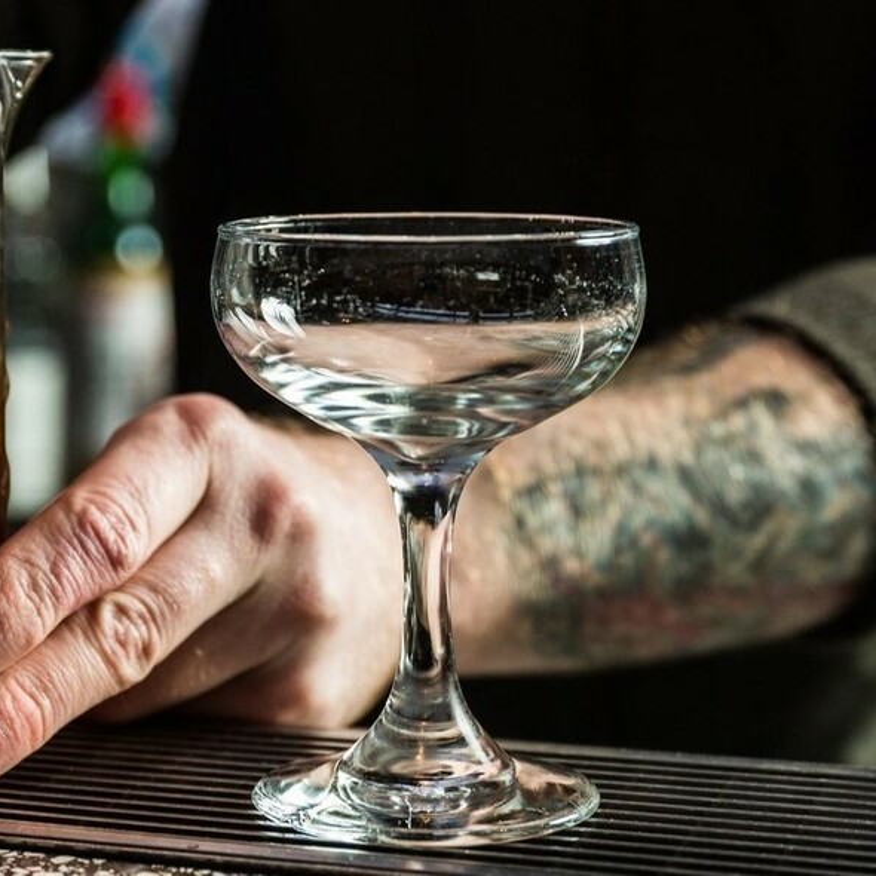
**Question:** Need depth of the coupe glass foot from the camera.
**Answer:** around 21.8 inches

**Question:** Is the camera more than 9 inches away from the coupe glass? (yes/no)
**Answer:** yes

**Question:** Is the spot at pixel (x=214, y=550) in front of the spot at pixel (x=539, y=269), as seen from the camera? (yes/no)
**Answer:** no

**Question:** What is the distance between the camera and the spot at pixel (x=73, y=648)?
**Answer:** around 24.1 inches

